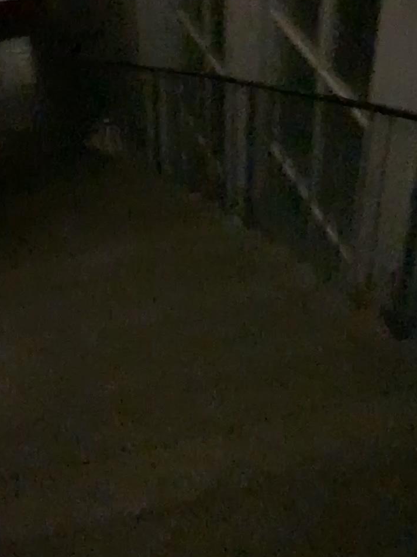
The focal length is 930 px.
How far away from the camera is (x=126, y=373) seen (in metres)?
3.21

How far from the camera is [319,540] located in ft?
6.93

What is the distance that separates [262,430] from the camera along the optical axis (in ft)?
8.78

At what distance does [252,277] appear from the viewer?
414 cm

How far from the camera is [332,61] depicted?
425cm

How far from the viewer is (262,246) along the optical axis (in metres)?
4.60

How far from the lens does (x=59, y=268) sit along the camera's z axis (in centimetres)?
465

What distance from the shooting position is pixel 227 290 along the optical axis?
3.99m
